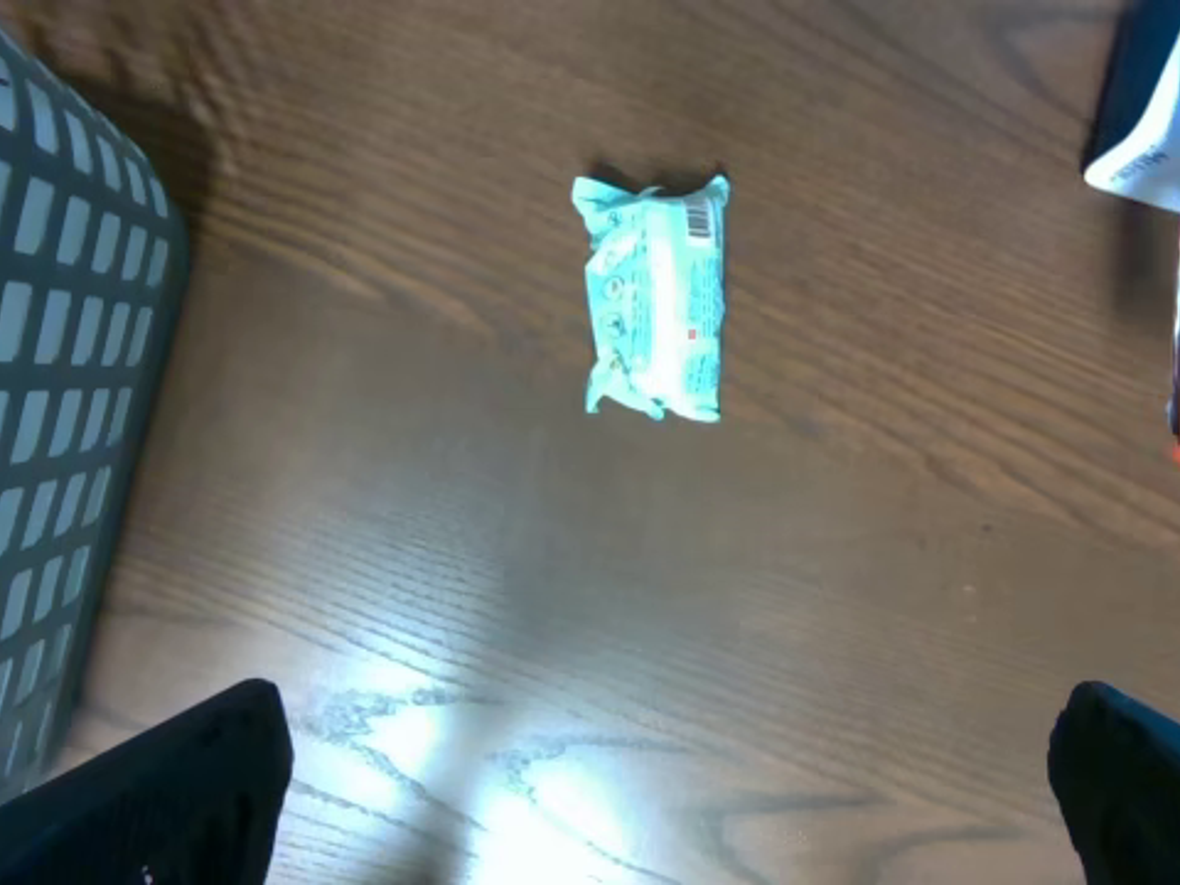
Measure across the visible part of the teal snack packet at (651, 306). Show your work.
True size ≈ 11.4 cm
Endpoints: (651, 188), (651, 416)
Size in the image = 416 − 188 = 228 px
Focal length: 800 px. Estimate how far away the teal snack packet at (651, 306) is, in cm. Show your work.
Distance from the camera = focal length × true size / size in the image = 800 × 11.4 / 228 = 40.0 cm
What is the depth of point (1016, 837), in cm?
45.8
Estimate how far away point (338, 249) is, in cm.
40.9
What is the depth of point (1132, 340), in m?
0.454
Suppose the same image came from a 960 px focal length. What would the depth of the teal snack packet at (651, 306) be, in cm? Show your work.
Distance from the camera = focal length × true size / size in the image = 960 × 11.4 / 228 = 48.0 cm
